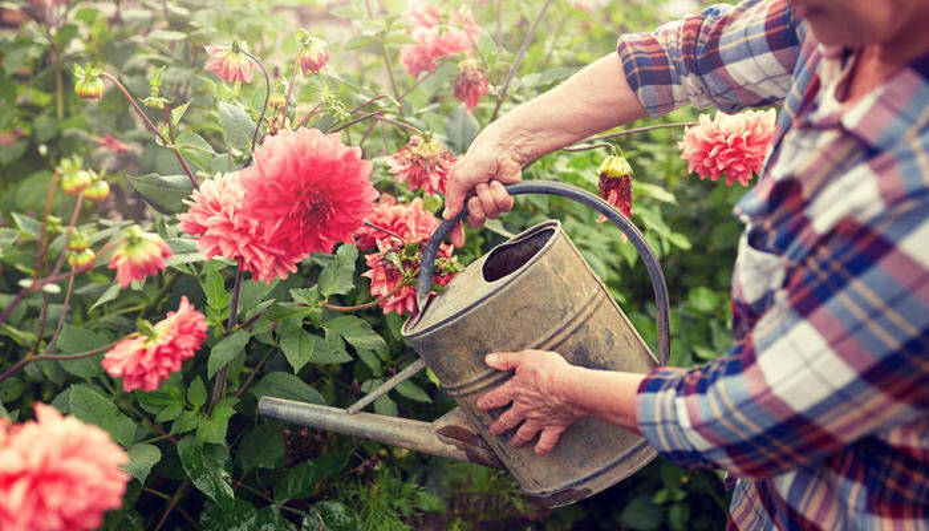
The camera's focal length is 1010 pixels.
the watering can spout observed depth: 1.32 m
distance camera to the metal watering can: 1.20 m
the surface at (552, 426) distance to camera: 1.24 m
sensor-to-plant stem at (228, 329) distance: 1.38 m
